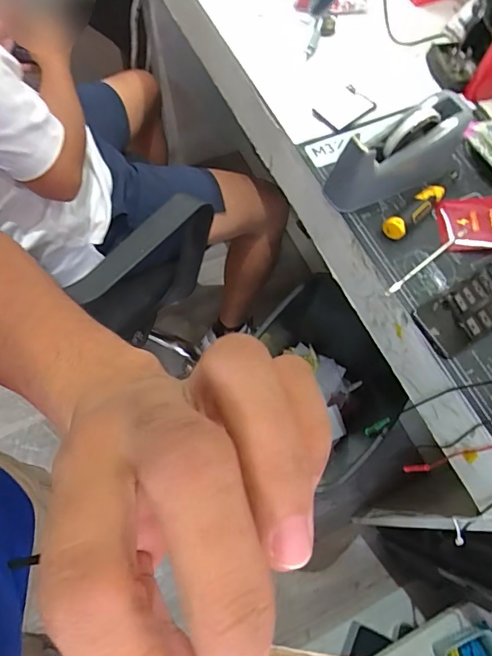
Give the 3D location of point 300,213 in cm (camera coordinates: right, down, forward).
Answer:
(9.8, -20.6, 80.2)

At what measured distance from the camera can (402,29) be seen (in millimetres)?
962

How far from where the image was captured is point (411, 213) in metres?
0.62

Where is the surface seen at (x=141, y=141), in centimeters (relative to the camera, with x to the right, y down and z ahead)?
(-24.6, -44.0, 105.1)

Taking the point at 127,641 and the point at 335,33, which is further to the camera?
the point at 335,33

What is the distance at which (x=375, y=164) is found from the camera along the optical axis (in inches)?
23.70

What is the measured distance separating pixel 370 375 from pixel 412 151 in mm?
672

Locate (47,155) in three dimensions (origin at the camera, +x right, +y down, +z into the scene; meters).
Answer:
(-0.265, -0.230, 0.594)

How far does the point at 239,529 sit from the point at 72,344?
15.8 cm

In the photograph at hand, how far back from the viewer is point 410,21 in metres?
0.95

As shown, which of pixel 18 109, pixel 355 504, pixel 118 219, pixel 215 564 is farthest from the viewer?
pixel 355 504

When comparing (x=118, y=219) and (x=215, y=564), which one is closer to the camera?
(x=215, y=564)

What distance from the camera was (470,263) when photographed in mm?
636

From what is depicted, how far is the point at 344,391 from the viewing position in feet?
3.88

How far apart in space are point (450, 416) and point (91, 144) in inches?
28.95

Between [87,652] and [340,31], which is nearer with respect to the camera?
[87,652]

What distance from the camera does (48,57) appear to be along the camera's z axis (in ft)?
2.40

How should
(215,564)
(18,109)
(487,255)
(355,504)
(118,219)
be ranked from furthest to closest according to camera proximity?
(355,504) > (118,219) > (487,255) > (18,109) > (215,564)

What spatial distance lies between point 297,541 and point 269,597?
19mm

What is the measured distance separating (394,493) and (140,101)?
119.1cm

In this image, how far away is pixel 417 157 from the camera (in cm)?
63.6

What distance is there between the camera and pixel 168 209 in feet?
2.38

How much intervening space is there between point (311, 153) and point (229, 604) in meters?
0.70
